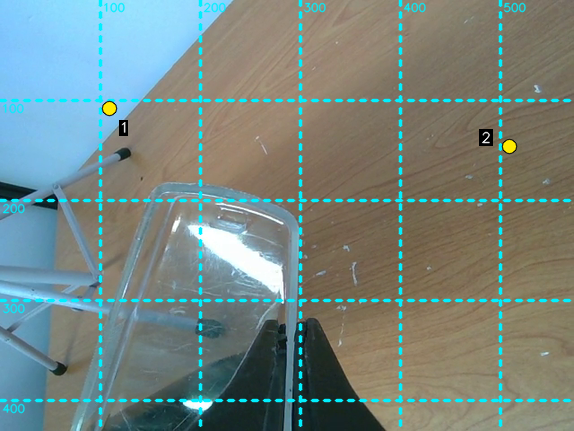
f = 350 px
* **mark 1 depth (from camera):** 671 millimetres.
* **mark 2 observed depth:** 252 millimetres.
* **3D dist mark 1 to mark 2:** 673 millimetres.
